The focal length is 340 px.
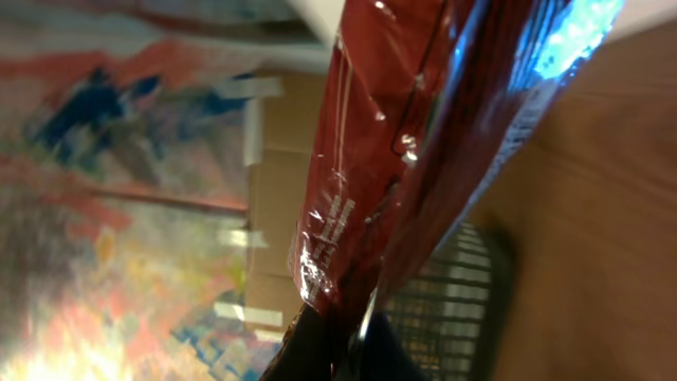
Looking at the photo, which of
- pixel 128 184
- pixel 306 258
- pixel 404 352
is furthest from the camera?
pixel 128 184

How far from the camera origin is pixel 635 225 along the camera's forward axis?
0.308 m

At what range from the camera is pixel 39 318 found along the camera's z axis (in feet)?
3.904

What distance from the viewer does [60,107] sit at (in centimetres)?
100.7

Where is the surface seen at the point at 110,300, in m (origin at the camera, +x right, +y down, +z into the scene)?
(-0.764, 0.377, 1.156)

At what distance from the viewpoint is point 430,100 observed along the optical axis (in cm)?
6.3

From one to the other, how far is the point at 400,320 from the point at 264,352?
790 millimetres

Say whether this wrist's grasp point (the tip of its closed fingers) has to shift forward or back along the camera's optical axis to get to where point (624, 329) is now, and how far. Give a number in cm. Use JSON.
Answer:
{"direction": "forward", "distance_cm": 21.1}

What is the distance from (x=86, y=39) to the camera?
0.945 m

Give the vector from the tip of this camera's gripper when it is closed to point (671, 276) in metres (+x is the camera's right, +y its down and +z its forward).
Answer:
(0.262, 0.033, 0.171)

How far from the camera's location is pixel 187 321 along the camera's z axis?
1.161 metres

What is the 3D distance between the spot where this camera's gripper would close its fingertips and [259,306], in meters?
1.120

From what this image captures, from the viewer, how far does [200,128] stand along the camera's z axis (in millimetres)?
1002

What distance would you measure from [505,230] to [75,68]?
3.886ft

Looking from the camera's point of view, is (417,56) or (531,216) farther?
(531,216)

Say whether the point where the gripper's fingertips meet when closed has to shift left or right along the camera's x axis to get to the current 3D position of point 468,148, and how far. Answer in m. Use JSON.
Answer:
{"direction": "right", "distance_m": 0.027}

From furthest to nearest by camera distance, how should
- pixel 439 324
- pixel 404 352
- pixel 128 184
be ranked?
pixel 128 184 > pixel 439 324 > pixel 404 352

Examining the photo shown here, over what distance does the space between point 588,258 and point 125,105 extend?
1.134m

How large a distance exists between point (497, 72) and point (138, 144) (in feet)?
3.785

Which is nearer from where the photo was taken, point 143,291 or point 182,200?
point 182,200

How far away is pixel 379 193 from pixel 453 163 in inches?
0.63

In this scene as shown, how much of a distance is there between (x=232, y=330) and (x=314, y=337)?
4.051ft

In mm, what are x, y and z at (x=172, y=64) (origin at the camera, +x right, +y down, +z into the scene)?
(-452, -348, 948)

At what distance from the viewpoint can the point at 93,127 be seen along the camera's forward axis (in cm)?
101.9

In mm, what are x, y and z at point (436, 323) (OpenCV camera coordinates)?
(166, 220, 561)

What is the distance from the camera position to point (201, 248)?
3.600ft

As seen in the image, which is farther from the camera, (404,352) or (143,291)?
(143,291)
